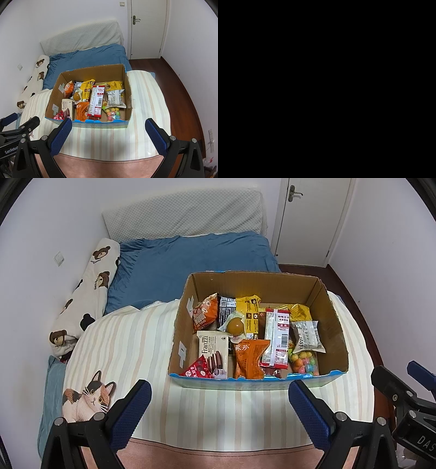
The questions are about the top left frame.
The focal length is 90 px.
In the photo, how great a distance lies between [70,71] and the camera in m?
0.439

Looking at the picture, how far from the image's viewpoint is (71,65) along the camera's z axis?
3.876 feet

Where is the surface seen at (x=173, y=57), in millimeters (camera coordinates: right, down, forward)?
(1456, -735, 1497)

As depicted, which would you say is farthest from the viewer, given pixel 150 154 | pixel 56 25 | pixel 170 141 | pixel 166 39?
pixel 166 39

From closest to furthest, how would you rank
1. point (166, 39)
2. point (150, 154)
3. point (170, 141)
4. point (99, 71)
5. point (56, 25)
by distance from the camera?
point (170, 141)
point (150, 154)
point (99, 71)
point (56, 25)
point (166, 39)

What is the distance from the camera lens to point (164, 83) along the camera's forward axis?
151.7cm

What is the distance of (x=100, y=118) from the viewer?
382mm

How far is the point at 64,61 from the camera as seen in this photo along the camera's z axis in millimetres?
1277

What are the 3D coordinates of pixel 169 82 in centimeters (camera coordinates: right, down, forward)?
(124.6, -15.7, 152.6)

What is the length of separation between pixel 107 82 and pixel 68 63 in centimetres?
103.6

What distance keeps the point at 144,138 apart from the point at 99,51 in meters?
1.355

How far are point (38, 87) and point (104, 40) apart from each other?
1270 millimetres

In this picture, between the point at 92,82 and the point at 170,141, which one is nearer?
the point at 170,141

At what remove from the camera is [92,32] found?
49.71 inches

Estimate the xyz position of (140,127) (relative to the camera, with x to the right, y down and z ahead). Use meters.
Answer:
(0.135, 0.164, 0.336)

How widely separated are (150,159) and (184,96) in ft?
5.583

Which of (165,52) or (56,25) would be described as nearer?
(56,25)

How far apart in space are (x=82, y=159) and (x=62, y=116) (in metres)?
0.227

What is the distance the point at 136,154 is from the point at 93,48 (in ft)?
5.101

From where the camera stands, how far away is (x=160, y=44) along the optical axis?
1690 millimetres

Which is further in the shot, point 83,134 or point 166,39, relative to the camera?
point 166,39

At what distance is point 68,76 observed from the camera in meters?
0.471

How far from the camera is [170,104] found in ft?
4.099
